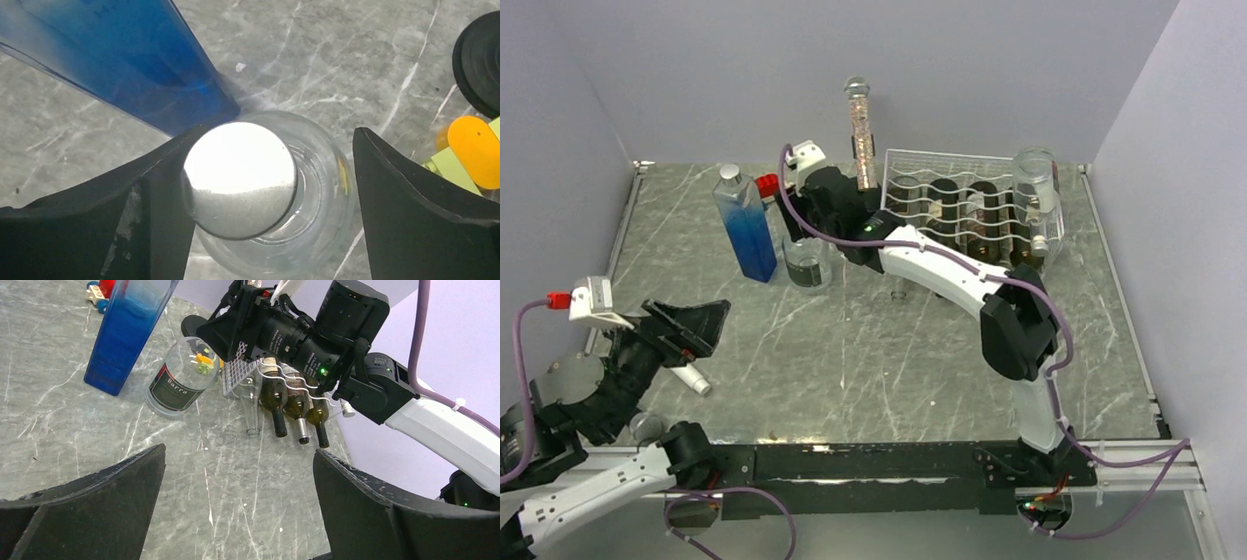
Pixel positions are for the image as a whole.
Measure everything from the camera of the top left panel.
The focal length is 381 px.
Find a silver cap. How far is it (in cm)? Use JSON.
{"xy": [240, 179], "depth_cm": 10.4}
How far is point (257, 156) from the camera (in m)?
0.11
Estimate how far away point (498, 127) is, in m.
0.32
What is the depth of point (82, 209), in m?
0.07
